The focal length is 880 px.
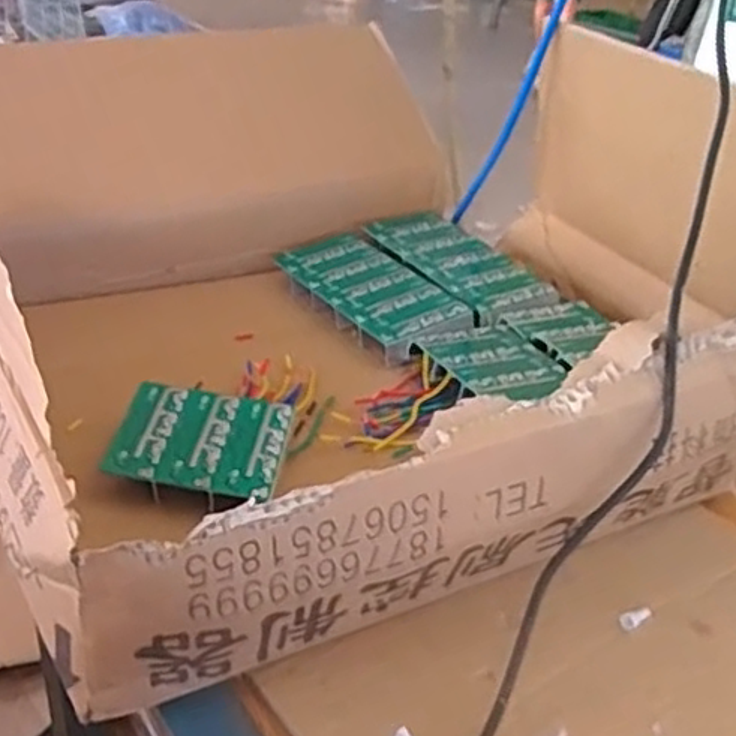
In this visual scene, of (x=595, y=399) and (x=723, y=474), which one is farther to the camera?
(x=723, y=474)

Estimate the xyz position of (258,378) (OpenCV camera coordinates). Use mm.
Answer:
(-78, 7, 608)

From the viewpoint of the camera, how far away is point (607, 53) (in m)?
0.754

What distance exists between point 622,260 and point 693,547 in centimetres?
33.9

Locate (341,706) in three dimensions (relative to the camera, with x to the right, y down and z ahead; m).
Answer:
(-0.015, 0.175, 0.451)

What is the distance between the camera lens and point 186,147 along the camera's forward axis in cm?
95.5

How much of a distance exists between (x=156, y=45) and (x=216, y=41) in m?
0.063

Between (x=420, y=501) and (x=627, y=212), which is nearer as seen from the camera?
(x=420, y=501)

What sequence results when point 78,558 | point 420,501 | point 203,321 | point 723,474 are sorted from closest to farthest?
point 78,558 → point 420,501 → point 723,474 → point 203,321

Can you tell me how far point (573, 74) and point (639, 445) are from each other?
405mm

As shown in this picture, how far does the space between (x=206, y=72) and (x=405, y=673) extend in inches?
25.06

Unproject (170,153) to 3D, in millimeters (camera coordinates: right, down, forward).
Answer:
(-217, -232, 949)

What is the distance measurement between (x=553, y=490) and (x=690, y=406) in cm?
10.0

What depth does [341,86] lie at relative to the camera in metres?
0.973

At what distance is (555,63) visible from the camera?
793 millimetres

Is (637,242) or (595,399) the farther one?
(637,242)

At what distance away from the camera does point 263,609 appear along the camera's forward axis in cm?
41.7

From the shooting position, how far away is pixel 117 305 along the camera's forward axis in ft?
2.304

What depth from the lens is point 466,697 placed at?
0.464 meters

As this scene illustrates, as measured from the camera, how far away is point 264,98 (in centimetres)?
94.0

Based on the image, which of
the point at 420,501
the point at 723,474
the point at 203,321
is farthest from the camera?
the point at 203,321

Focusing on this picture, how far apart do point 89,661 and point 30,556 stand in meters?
0.058

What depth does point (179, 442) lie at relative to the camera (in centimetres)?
50.4
